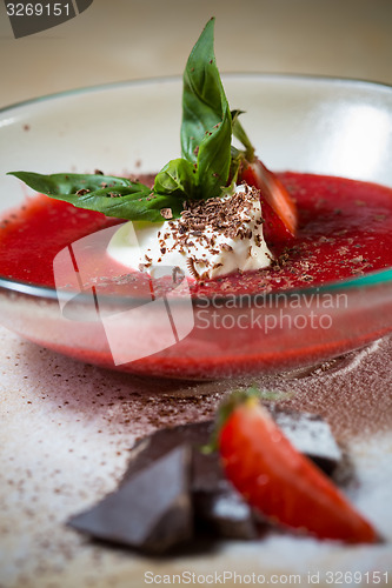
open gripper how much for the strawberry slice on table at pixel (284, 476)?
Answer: 15 millimetres
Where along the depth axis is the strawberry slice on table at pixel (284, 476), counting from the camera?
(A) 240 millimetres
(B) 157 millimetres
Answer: (A)
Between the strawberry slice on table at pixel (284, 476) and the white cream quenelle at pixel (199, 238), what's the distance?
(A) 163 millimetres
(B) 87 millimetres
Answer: (B)
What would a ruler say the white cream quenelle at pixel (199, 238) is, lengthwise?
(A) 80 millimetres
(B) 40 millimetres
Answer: (B)
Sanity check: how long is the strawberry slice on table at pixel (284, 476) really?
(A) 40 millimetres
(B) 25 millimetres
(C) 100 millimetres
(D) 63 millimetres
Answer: (A)
